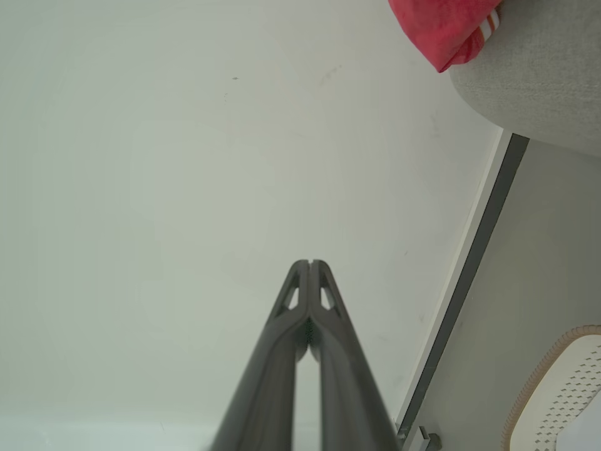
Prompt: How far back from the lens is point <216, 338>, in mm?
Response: Roughly 820 millimetres.

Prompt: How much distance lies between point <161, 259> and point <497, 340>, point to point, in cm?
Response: Straight line: 79.6 centimetres.

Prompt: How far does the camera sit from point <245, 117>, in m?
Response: The depth is 0.594 metres.

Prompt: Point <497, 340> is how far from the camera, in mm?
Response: It's 659 millimetres away.

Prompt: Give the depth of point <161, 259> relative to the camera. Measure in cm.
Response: It's roughly 71.2 centimetres from the lens.

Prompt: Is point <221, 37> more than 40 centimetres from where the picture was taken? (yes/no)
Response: Yes

